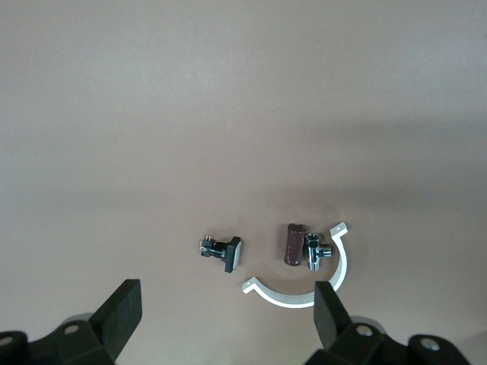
What's the along-axis gap between the gripper tips and the white curved clip at pixel (303, 300)?
31.7 centimetres.
Estimate the left/right move needed to align the gripper with the white curved clip at pixel (303, 300).
10.6 centimetres right.
Homework: in the wrist camera image, how far above or below the gripper axis is the white curved clip at pixel (303, 300)?
15.9 centimetres down.
